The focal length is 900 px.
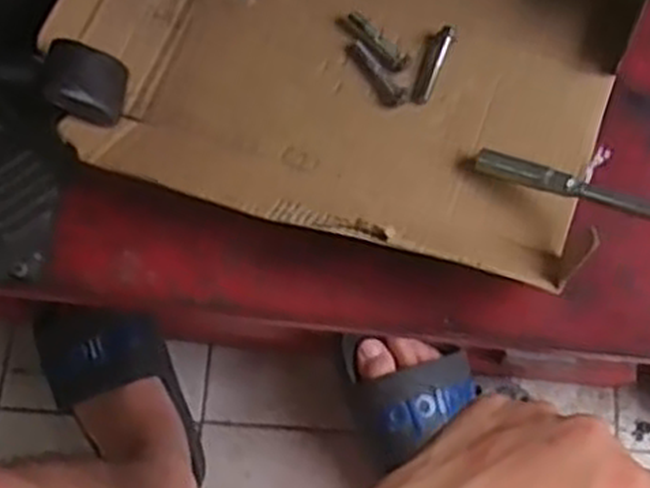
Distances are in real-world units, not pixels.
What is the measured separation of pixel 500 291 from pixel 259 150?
132mm

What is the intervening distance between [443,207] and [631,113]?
10.6 cm

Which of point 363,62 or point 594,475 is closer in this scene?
point 594,475

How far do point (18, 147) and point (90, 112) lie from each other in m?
0.050

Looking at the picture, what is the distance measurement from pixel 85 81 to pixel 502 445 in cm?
24.2

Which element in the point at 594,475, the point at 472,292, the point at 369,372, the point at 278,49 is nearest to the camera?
the point at 594,475

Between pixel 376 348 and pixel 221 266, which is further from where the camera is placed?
pixel 376 348

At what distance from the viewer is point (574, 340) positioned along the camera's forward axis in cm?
41.1

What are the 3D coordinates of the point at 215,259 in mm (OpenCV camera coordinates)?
(-51, 7, 420)

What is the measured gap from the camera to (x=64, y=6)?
0.431 meters

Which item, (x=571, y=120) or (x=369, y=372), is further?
(x=369, y=372)

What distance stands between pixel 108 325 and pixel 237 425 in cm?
16.8

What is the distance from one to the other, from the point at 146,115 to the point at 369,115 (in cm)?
10.9

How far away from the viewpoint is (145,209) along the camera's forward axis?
42.0 centimetres

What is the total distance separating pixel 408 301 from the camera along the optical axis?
413 millimetres

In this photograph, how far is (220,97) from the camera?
0.444 metres

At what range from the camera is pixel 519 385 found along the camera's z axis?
85.1 centimetres

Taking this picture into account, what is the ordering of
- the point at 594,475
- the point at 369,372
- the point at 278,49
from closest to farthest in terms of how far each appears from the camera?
1. the point at 594,475
2. the point at 278,49
3. the point at 369,372

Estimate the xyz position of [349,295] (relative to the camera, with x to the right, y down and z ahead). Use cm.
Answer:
(1.1, 2.4, 41.7)

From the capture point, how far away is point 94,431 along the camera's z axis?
772 millimetres

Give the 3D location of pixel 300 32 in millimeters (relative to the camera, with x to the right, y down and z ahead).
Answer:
(-12, -108, 454)

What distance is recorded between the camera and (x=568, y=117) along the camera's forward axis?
0.433 meters

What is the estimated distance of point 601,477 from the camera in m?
0.324
